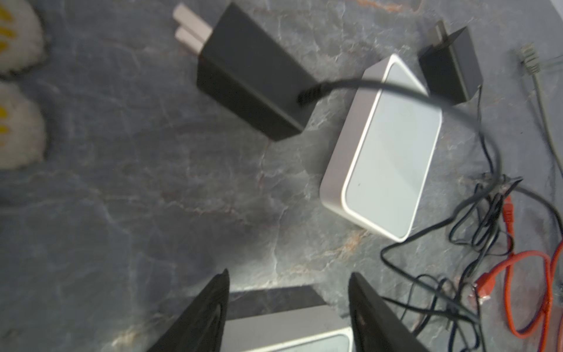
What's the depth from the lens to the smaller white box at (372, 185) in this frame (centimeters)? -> 12.3 centimetres
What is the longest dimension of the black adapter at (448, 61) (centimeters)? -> 6.5 centimetres
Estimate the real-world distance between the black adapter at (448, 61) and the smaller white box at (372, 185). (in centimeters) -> 12.7 centimetres
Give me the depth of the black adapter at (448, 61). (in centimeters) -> 16.1 centimetres
